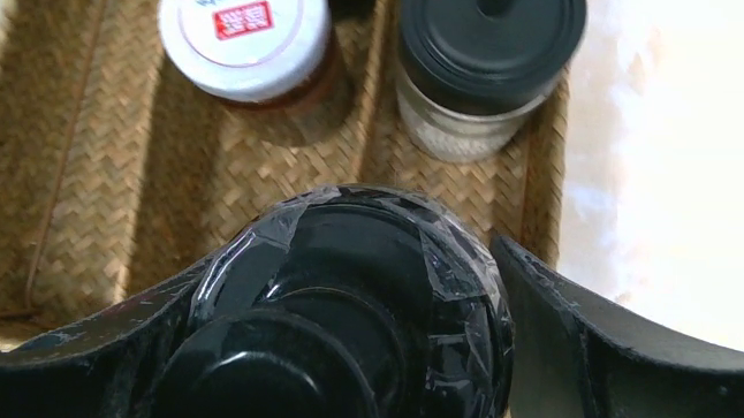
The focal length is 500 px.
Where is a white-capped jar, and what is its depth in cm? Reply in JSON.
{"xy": [245, 19], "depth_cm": 17.8}
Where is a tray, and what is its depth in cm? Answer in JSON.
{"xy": [116, 176], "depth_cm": 26.8}
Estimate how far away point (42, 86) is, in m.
0.25
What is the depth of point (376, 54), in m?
0.21
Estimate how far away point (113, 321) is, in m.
0.08
